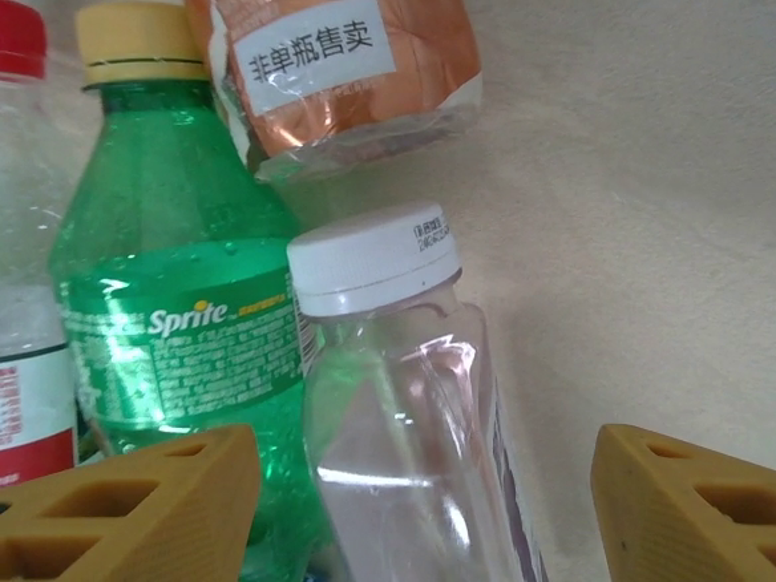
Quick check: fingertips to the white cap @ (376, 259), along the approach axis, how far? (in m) About 0.030 meters
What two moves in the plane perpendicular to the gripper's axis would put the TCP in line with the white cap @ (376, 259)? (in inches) Left: 0.4 inches / up: 0.9 inches
